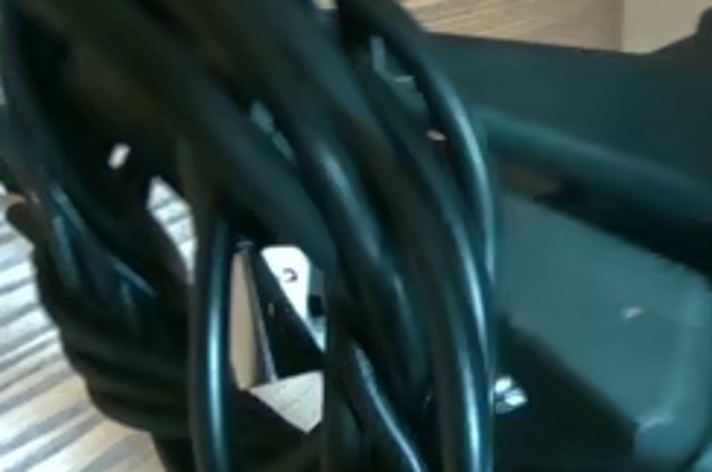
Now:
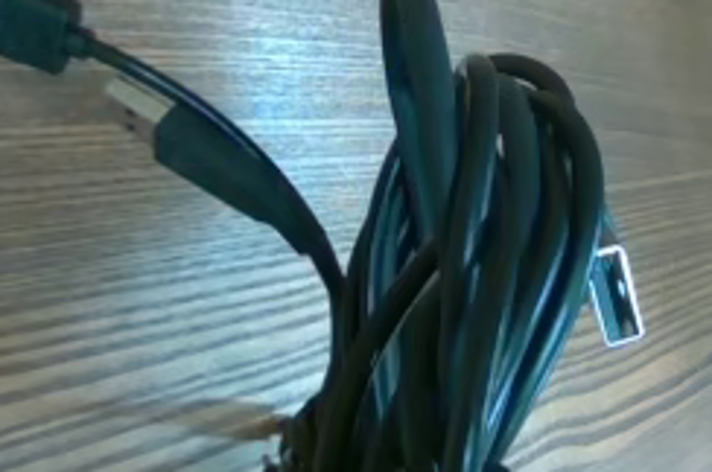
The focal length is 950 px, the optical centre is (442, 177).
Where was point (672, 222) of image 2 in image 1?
hidden
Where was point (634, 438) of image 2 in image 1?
hidden
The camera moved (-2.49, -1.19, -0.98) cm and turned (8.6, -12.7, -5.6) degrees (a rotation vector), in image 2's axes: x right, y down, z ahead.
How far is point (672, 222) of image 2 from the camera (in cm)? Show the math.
Match in image 1: hidden, so can't triangulate
Depth ≈ 52.7 cm
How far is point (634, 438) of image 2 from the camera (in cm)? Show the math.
Match in image 1: hidden, so can't triangulate
Depth ≈ 52.0 cm
